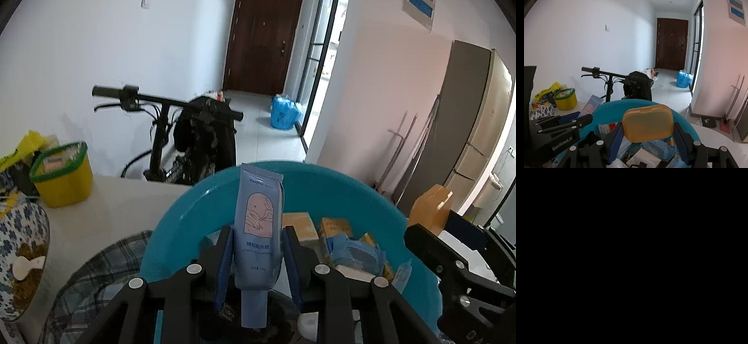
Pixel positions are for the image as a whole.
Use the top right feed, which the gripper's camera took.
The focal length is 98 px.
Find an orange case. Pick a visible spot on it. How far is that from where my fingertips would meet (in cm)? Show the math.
Where the fingertips would meet: at (647, 125), depth ≈ 12.9 cm
Orange case: at (647, 123), depth ≈ 10.5 cm
Forward = object depth - fingertip depth = 10.5 - 12.9 = -2.4 cm
Right of the fingertips ≈ 0.0 cm
Down from the fingertips ≈ -0.9 cm
Straight-line distance = sqrt(forward^2 + right^2 + down^2) = sqrt((-2.4)^2 + 0.0^2 + (-0.9)^2) = 2.6 cm
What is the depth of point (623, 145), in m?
0.214
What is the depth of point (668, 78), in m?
2.965
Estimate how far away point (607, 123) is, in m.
0.300
